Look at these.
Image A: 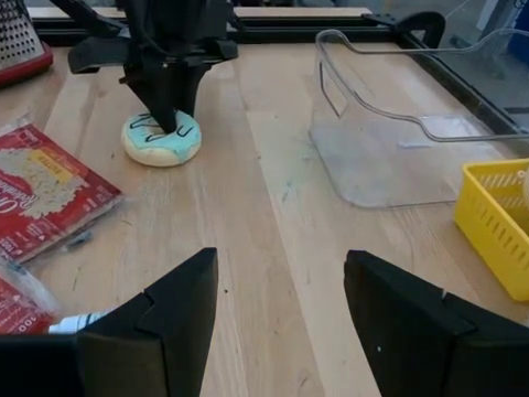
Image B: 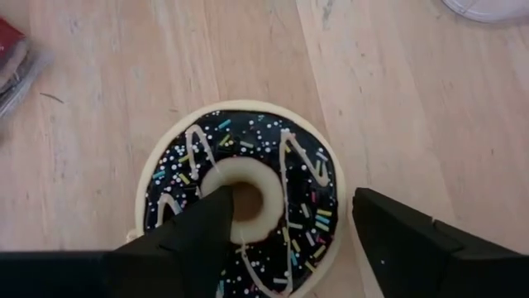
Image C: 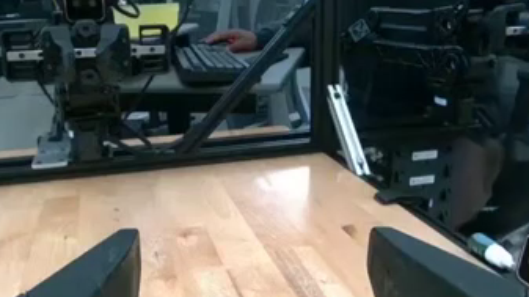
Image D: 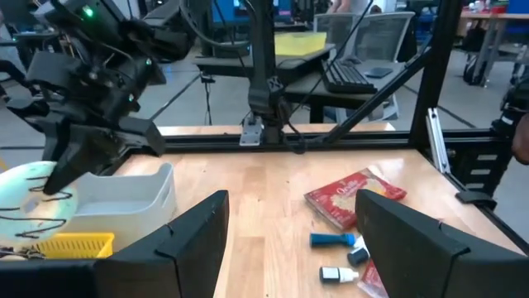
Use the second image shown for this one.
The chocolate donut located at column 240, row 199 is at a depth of 0.101 m.
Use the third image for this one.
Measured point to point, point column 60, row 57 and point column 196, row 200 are 0.237 m apart.
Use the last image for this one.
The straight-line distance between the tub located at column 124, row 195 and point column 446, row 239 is 0.537 m.
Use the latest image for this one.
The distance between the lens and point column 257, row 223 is 0.453 m.
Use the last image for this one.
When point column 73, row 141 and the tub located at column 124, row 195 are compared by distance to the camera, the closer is point column 73, row 141.
